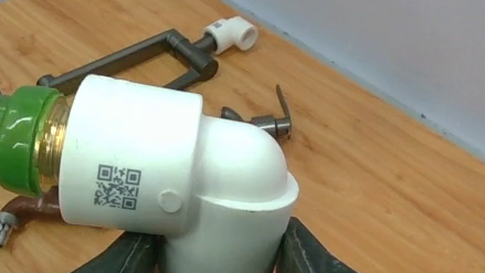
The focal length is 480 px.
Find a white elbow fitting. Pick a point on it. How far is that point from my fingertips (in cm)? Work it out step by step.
Where the fingertips would meet: at (197, 227), depth ≈ 14.9 cm
White elbow fitting: at (174, 172), depth ≈ 11.2 cm
Ahead = object depth - fingertip depth = 11.2 - 14.9 = -3.7 cm
Right of the fingertips ≈ -0.4 cm
Down from the fingertips ≈ -1.7 cm
Distance = √(ahead² + right² + down²) = √((-3.7)² + (-0.4)² + (-1.7)²) = 4.1 cm
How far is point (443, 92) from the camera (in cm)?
57.9
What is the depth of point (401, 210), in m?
0.502
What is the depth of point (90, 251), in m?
0.437
